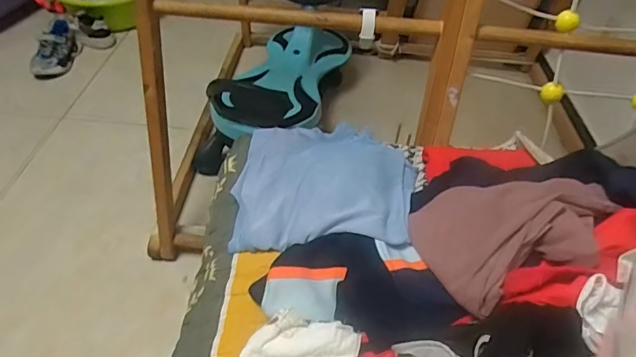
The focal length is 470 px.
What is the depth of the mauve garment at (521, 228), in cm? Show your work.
Endpoints: (430, 270), (603, 190)
Physical size ≈ 24.2 cm
Size in the image = √((603 - 430)² + (270 - 190)²) = 191 px
Distance = focal length × physical size / size in the image = 470 × 24.2 / 191 = 59.5 cm
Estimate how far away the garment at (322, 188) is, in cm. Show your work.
Endpoints: (230, 191), (414, 183)
Physical size ≈ 28.6 cm
Size in the image = √((414 - 230)² + (191 - 183)²) = 184 px
Distance = focal length × physical size / size in the image = 470 × 28.6 / 184 = 73.1 cm
